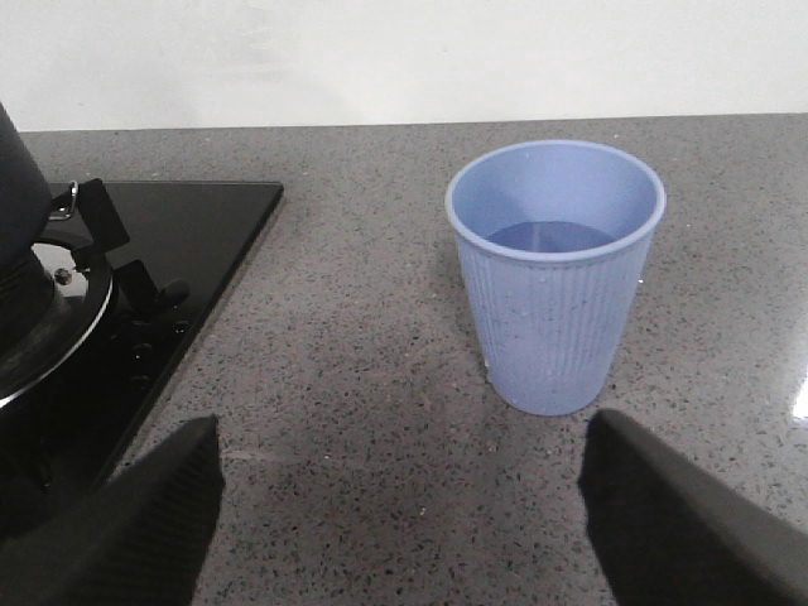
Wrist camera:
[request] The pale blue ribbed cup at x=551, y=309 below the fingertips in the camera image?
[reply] no
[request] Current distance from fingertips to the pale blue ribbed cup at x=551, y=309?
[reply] 12.6 centimeters
